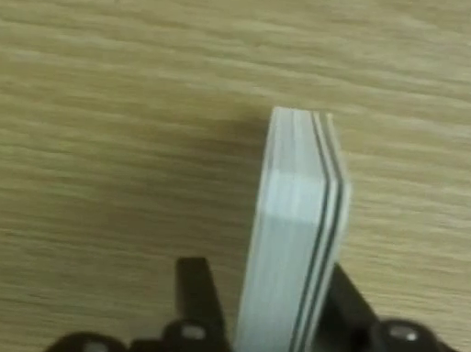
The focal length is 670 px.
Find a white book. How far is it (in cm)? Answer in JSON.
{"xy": [304, 192], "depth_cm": 13.4}
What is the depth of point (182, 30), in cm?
20.9
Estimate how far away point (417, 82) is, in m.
0.21
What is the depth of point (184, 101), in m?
0.22
